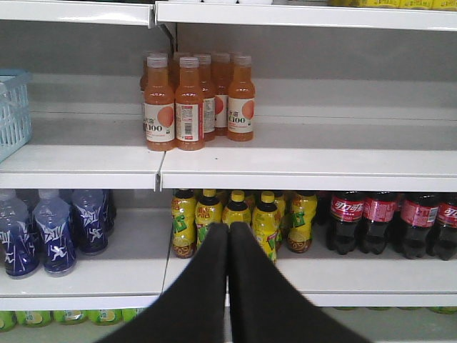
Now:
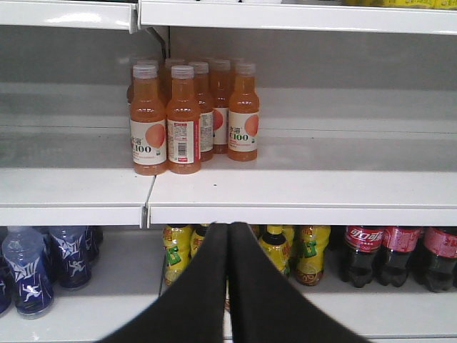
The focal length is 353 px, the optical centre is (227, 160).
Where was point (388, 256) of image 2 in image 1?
[368, 226]
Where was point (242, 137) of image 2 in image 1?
[240, 120]
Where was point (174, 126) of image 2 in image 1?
[181, 108]
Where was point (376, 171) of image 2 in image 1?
[356, 149]
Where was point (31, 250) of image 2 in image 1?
[59, 215]
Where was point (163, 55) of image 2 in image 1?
[172, 49]
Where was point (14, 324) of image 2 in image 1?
[42, 281]
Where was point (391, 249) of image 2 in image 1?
[371, 220]
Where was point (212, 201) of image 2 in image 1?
[214, 170]
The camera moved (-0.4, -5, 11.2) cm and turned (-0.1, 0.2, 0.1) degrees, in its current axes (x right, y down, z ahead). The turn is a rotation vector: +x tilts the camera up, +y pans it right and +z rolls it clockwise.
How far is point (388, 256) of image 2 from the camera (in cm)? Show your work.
In image 1: (368, 226)
Lens distortion: small
With the camera's turn undone = (368, 226) rotated by (0.1, -0.2, -0.1) degrees = (367, 225)
Disparity in y = 225 - 256 = -31 px
Pixels from centre = 225 - 160 = 65 px
Depth = (focal length * move down - pixels from centre * move ahead) / disparity = (353 * (-5) - 65 * 11.2) / (-31) = (-1765 - 728) / (-31) = -2493 / (-31) = 80.4 cm
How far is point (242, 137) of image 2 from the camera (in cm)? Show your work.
In image 1: (240, 120)
Lens distortion: small
With the camera's turn undone = (240, 120) rotated by (0.1, -0.2, -0.1) degrees = (239, 119)
Disparity in y = 119 - 137 = -18 px
Pixels from centre = 119 - 160 = -41 px
Depth = (focal length * move down - pixels from centre * move ahead) / disparity = (353 * (-5) - (-41) * 11.2) / (-18) = (-1765 - (-459.2)) / (-18) = -1305.8 / (-18) = 72.5 cm
